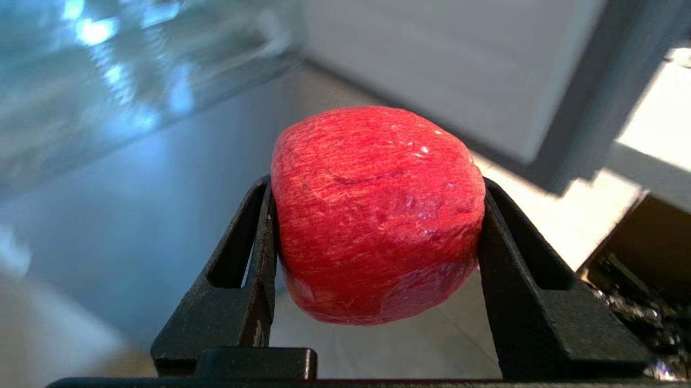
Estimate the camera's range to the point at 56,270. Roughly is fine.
25 in

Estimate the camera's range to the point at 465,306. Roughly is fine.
44 in

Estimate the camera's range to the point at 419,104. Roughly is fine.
17 in

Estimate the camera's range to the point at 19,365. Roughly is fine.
30 in

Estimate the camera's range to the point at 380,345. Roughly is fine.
42 in

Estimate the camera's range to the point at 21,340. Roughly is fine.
29 in

